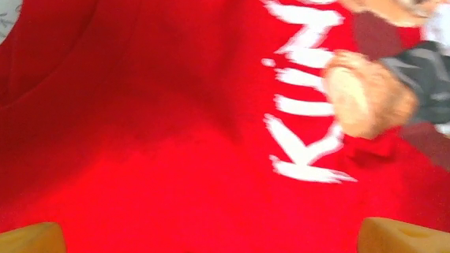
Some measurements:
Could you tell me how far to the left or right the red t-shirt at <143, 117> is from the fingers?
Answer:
left: 3.3 cm
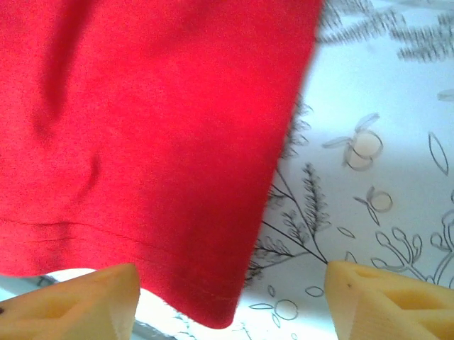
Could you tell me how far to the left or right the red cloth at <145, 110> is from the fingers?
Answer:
left: 3.3 cm
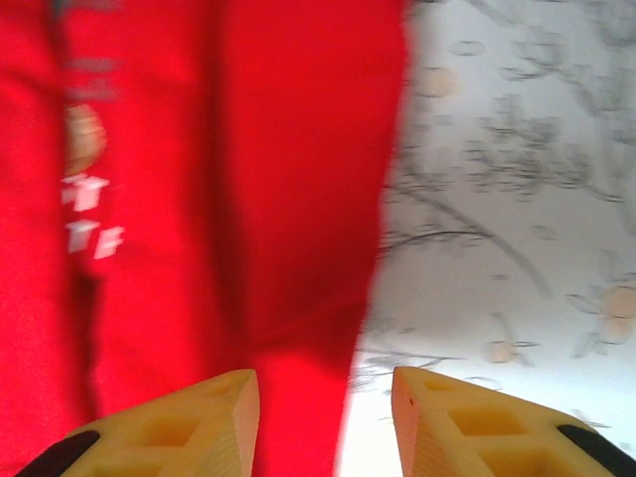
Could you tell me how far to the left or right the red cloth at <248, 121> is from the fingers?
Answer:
left: 2.1 cm
